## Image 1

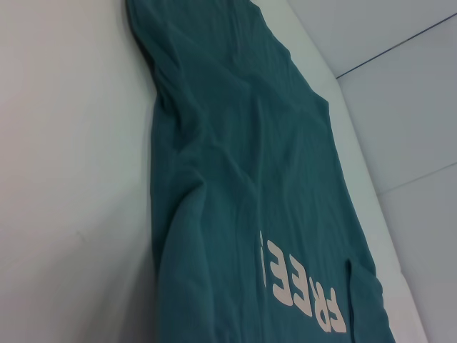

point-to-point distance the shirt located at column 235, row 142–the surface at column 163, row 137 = 12.4 centimeters
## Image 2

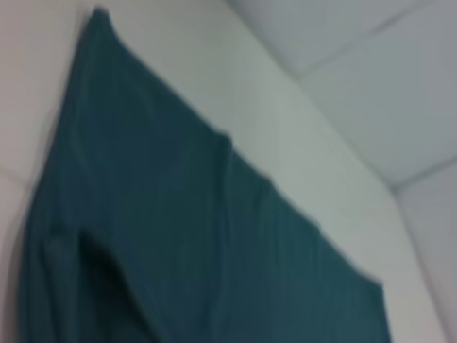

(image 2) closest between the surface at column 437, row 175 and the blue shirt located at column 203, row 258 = the blue shirt located at column 203, row 258
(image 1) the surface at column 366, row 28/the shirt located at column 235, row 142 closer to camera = the shirt located at column 235, row 142
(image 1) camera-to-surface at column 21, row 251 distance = 17.5 centimeters
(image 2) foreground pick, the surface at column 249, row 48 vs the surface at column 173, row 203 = the surface at column 173, row 203
